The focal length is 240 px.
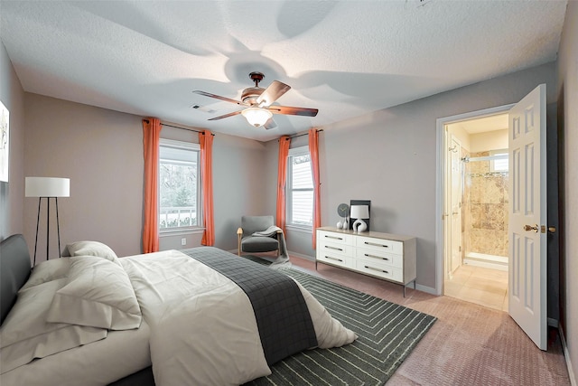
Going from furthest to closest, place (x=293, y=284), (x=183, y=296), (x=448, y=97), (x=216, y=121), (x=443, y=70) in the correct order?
1. (x=216, y=121)
2. (x=448, y=97)
3. (x=443, y=70)
4. (x=293, y=284)
5. (x=183, y=296)

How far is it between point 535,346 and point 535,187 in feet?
4.30

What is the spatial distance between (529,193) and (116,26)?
12.1 feet

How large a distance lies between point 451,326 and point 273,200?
3.85 metres

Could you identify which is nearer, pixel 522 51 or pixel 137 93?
pixel 522 51

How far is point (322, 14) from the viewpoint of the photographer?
1.71 metres

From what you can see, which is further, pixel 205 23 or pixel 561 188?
pixel 561 188

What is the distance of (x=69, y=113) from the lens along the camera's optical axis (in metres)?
3.28

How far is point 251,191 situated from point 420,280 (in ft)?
11.9

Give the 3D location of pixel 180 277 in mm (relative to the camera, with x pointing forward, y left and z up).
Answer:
(1947, 882, -688)

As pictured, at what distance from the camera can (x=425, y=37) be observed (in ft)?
6.38

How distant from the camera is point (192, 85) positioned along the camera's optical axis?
9.20 ft

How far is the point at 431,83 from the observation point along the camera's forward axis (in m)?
2.74

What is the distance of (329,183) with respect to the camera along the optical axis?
437 cm

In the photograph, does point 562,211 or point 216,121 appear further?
point 216,121

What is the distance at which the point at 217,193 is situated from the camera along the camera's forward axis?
4.83 metres

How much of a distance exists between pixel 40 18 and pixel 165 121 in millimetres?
2426

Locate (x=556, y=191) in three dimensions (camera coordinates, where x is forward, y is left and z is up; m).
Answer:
(2.26, -2.52, 0.02)

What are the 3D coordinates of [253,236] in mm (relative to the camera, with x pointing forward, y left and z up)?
(4512, 670, -814)

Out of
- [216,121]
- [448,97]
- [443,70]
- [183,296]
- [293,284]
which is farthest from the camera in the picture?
[216,121]

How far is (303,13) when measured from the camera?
1.70m

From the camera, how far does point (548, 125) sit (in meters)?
2.30

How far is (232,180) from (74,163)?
249 cm
